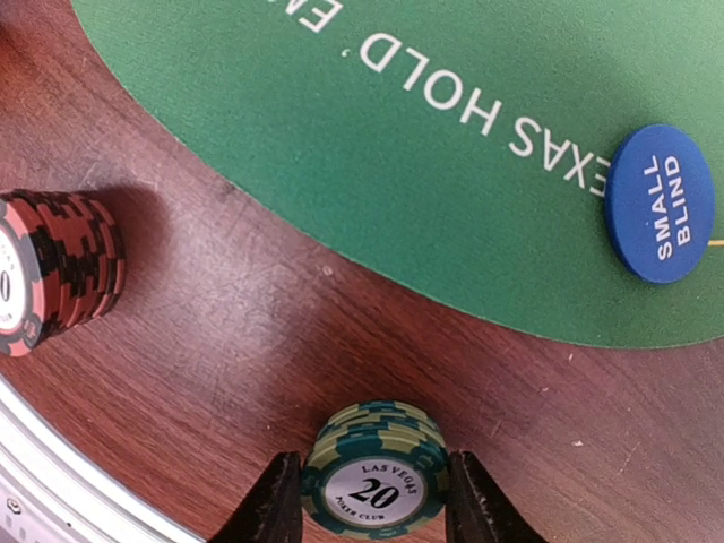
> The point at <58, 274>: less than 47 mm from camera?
No.
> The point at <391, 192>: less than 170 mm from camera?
Yes.
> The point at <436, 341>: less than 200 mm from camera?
Yes.
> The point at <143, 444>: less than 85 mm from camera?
No.
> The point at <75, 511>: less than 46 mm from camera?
No.
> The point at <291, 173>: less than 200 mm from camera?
Yes.
